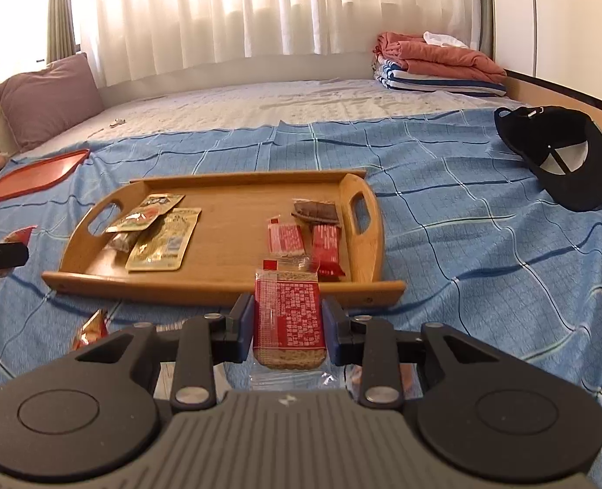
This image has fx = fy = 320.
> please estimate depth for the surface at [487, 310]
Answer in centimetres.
approx. 24.9 centimetres
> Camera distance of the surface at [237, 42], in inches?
approx. 53.3 inches
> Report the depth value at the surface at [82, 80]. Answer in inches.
approx. 49.5 inches
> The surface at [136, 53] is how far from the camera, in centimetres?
approx. 134.3 centimetres
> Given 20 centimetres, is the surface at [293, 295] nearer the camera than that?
yes
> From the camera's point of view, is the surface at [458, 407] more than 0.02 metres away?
yes
